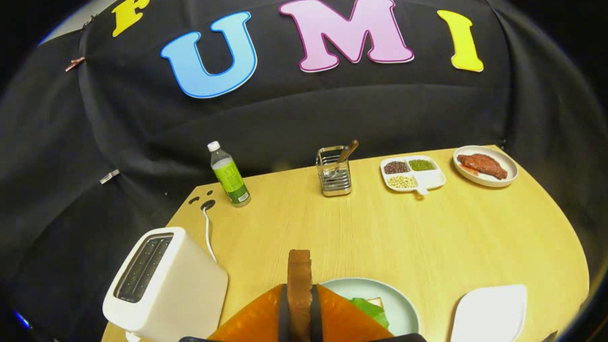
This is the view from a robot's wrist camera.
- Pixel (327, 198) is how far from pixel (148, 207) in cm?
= 86.3
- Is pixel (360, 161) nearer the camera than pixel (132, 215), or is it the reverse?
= pixel (360, 161)
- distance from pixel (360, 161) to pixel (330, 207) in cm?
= 23.2
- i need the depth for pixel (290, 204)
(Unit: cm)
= 56.9
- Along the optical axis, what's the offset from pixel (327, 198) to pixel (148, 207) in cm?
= 30.0
